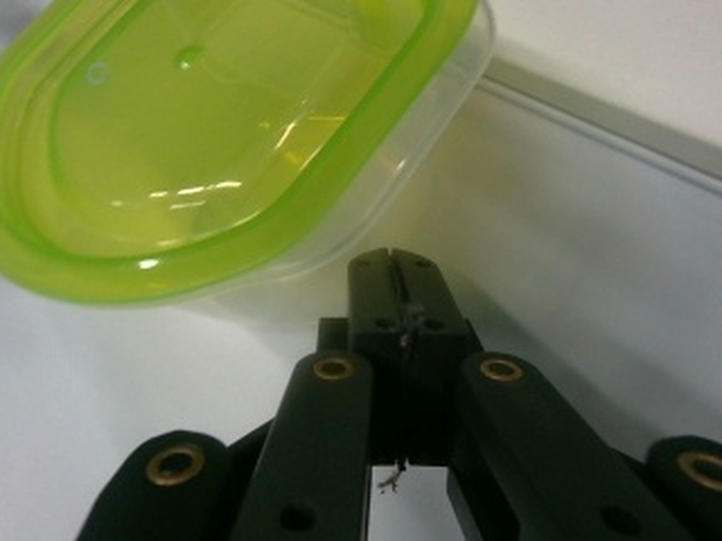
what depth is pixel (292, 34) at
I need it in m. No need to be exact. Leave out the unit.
0.18
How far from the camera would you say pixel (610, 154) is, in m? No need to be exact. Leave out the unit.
0.13
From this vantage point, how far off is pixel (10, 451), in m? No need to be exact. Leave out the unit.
0.14
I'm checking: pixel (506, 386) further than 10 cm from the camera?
no
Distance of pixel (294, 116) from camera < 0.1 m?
no
